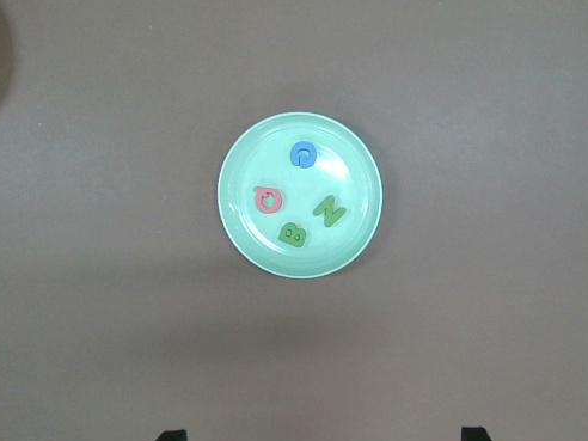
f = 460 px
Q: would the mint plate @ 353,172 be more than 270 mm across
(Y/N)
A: N
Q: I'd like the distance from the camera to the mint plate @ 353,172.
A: 22.4 in
